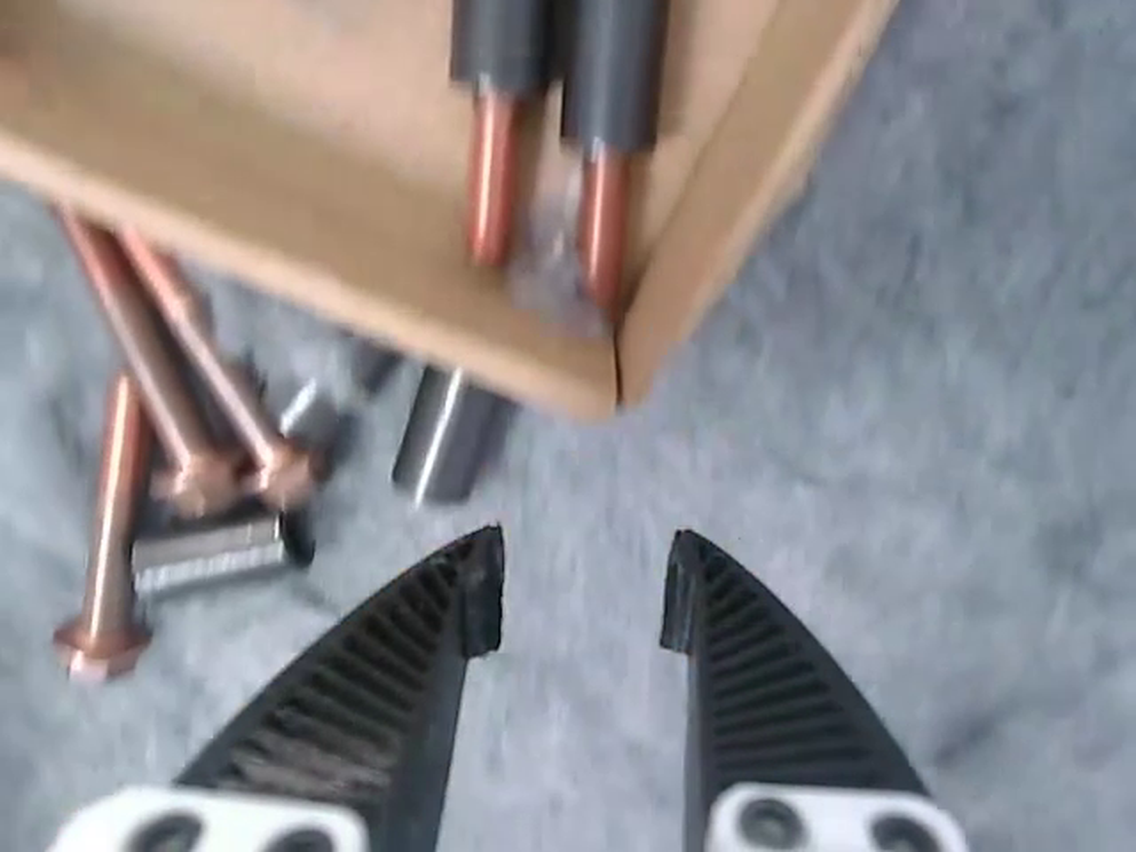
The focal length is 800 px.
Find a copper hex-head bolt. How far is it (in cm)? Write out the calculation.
Pixel: (100, 643)
Edges: (92, 678), (149, 425)
Size in pixels = √((149 - 92)² + (678 - 425)²) = 259 px
Actual size ≈ 6.2 cm
Distance = focal length × actual size / size in pixels = 800 × 6.2 / 259 = 19.2 cm
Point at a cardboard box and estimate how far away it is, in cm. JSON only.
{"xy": [281, 141], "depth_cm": 15.6}
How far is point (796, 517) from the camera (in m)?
0.187
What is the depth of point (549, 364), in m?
0.135
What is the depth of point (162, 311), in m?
0.163
